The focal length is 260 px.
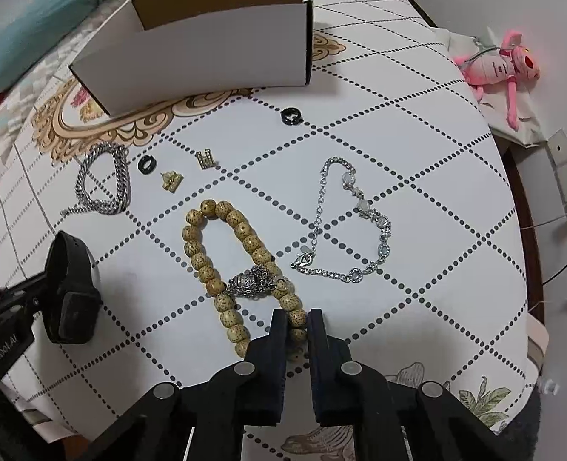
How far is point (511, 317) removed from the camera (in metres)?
0.110

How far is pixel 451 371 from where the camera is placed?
0.351 feet

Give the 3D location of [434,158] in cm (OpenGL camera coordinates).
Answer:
(9.6, 4.8, -14.5)

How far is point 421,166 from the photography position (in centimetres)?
14.3

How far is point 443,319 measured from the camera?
116 mm

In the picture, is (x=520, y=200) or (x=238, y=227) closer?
(x=238, y=227)

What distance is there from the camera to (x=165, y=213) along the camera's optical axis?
145 millimetres

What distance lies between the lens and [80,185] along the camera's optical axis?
0.521ft

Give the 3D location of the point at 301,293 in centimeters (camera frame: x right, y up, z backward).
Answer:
(0.9, -3.1, -12.6)

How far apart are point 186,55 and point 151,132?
0.061 metres

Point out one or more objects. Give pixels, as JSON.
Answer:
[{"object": "wooden bead bracelet", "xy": [213, 254]}, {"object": "thin silver bracelet", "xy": [351, 225]}, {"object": "pink plush toy", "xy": [499, 62]}]

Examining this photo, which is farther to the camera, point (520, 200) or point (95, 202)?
point (520, 200)

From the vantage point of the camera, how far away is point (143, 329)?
0.125 metres

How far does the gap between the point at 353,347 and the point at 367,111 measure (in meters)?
0.147

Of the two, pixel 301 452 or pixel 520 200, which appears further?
pixel 520 200

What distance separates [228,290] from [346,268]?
2.38 inches

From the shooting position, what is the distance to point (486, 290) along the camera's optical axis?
11.8cm

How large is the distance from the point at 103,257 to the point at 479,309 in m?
0.232
